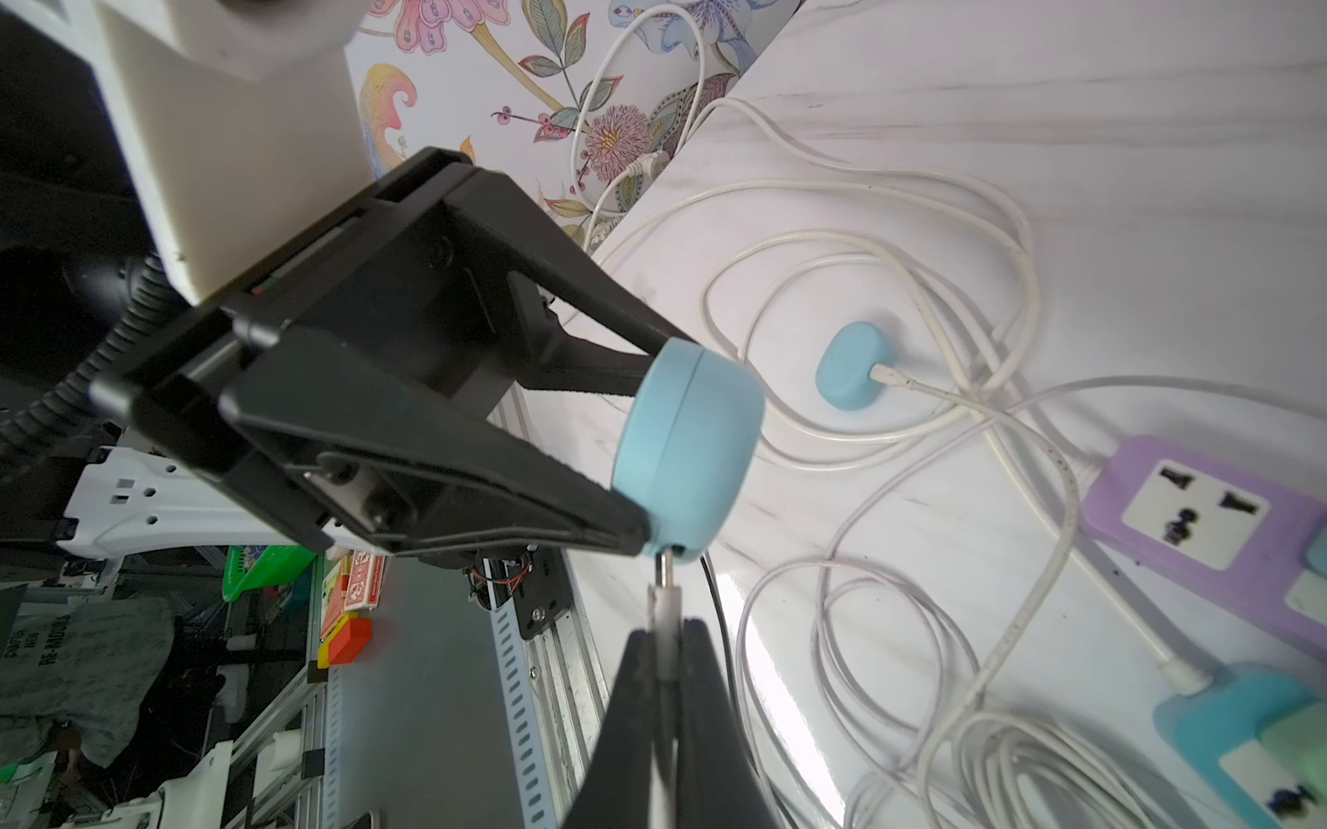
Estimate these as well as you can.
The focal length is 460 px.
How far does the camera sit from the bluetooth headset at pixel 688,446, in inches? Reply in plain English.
From the viewpoint of this photo, the bluetooth headset at pixel 688,446 is 3.5 inches away.
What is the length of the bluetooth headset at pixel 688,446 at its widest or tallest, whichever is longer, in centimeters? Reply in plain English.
From one end to the other, the bluetooth headset at pixel 688,446 is roughly 4.2 centimeters.
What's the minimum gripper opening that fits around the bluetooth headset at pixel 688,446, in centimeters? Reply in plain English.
For the bluetooth headset at pixel 688,446, the width is 2.6 centimeters.
